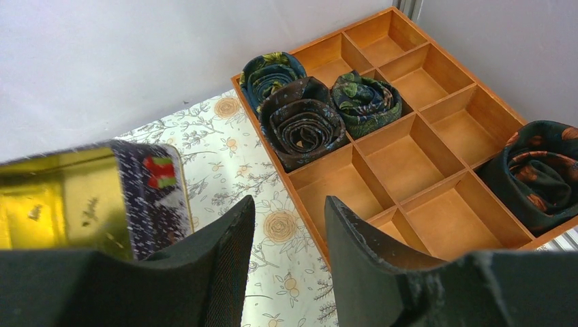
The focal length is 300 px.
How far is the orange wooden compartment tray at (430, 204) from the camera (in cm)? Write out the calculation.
True size ≈ 26.0 cm
Opposite edges: (297, 208), (501, 100)
Apparent size = √((501 - 297)² + (208 - 100)²) = 231 px
Distance from the camera = focal length × true size / apparent size = 300 × 26.0 / 231 = 33.8 cm
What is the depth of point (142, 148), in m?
0.175
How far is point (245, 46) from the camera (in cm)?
41.4
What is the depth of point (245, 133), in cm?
41.5
